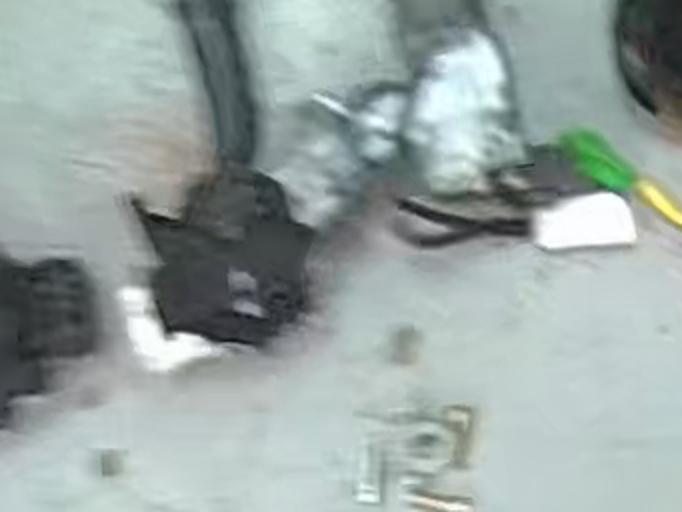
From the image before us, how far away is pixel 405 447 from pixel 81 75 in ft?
0.704

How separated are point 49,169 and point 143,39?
7.0 centimetres

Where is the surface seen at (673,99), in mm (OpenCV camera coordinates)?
(136, -64, 598)

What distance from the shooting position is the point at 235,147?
0.621 meters

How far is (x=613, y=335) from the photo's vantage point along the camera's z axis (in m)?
0.618

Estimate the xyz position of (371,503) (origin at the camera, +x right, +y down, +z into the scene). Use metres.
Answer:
(0.013, 0.107, 0.620)

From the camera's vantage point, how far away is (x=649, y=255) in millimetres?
616

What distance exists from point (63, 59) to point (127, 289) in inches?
4.27

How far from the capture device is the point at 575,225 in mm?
608

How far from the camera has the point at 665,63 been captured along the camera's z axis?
592 millimetres

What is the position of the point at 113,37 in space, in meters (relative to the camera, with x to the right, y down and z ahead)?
(-0.099, -0.095, 0.627)

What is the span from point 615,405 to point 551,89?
0.138 metres

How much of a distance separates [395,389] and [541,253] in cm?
8.5

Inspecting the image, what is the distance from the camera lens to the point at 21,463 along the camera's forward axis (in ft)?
2.064

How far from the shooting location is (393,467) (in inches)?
24.45

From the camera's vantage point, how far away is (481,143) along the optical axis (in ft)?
1.876

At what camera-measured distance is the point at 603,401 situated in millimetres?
618

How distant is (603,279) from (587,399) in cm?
5.2
